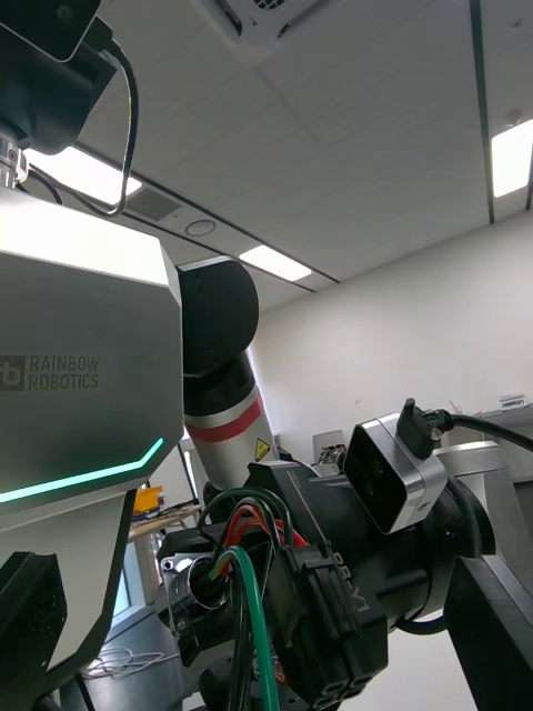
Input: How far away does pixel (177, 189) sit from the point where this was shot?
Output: The depth is 277 cm.
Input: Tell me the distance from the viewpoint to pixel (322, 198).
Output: 328 cm, roughly.
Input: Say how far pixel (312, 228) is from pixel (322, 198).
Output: That's roughly 48 cm.
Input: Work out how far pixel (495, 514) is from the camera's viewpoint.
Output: 30 cm.
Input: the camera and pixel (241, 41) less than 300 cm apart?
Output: Yep.
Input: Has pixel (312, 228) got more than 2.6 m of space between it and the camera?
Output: Yep.
